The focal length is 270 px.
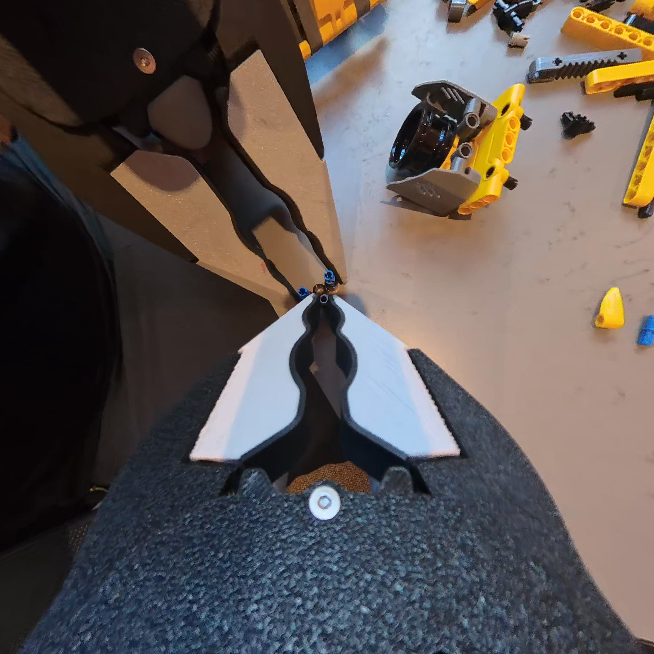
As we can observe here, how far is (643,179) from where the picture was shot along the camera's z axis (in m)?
0.143

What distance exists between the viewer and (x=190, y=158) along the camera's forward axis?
107 mm

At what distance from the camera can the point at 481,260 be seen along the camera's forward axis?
15.7 cm

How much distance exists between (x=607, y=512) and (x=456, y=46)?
0.906 ft

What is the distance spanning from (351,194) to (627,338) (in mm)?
170

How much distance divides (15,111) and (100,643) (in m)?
0.133

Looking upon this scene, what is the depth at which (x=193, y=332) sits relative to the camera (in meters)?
0.271

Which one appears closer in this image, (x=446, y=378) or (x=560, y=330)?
(x=446, y=378)

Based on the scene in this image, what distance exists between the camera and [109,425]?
0.267 metres

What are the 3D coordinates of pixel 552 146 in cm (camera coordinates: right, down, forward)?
(13.0, -10.4, 15.8)

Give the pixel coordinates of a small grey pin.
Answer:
(323,299)

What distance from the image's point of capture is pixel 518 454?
0.064 m

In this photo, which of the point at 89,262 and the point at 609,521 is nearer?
the point at 609,521

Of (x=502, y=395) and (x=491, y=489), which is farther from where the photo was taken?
(x=502, y=395)

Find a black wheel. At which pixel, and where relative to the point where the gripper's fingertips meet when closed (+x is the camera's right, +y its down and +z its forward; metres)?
[442,142], offset (0.058, -0.078, -0.016)

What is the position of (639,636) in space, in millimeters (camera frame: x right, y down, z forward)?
(152, 151, 134)

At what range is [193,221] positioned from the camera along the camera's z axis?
112mm

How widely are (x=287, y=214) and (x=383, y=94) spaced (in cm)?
9.6

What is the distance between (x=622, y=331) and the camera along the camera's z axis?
146 mm
